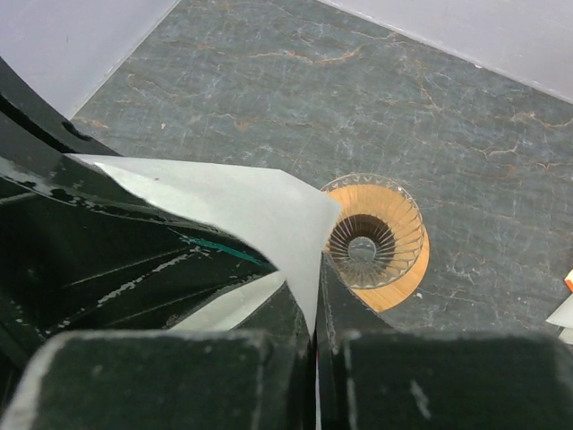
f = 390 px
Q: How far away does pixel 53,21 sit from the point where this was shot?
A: around 62.4 cm
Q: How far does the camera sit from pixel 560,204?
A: around 46.6 cm
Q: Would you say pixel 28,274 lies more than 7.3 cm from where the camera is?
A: yep
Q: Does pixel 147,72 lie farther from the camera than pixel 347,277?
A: yep
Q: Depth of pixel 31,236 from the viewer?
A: around 10.7 cm
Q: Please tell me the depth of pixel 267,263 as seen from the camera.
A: around 14.0 cm
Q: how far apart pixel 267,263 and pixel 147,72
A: around 62.4 cm
